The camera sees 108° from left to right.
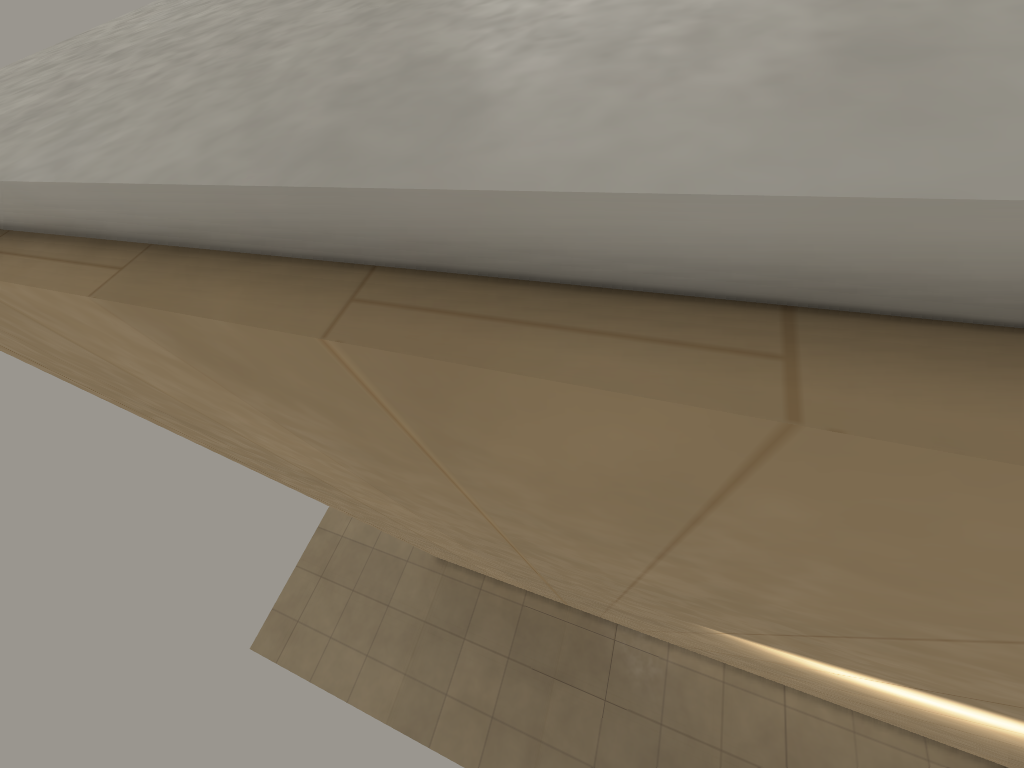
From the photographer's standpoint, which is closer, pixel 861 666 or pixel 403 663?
pixel 861 666

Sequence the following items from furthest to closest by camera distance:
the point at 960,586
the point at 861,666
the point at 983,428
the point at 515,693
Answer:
the point at 515,693
the point at 861,666
the point at 960,586
the point at 983,428

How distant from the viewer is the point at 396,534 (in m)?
1.792

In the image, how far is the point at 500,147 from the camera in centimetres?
18.3

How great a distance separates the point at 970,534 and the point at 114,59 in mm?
955

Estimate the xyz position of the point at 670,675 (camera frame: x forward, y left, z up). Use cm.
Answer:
(215.2, -91.4, -168.1)

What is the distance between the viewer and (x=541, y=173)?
164mm

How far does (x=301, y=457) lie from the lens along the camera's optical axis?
617 millimetres

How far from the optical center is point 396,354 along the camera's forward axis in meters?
0.191

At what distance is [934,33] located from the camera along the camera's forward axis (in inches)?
6.77

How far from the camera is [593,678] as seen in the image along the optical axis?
220.3 cm

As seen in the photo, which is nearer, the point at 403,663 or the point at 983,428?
the point at 983,428

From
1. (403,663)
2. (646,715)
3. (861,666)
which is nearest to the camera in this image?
(861,666)

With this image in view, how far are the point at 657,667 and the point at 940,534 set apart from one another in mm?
2648

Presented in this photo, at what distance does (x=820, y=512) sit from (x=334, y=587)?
3.260 meters

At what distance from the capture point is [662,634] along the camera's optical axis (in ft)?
5.507

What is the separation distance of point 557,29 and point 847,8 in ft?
0.553

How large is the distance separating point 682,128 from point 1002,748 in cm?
184.3

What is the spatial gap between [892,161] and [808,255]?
0.036 meters

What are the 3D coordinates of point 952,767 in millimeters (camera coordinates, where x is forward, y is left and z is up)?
(1796, -2120, -1846)

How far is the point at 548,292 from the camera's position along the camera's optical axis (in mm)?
194

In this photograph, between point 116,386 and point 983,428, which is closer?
point 983,428

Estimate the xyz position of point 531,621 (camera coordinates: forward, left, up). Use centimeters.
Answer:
(241.0, -12.6, -153.4)
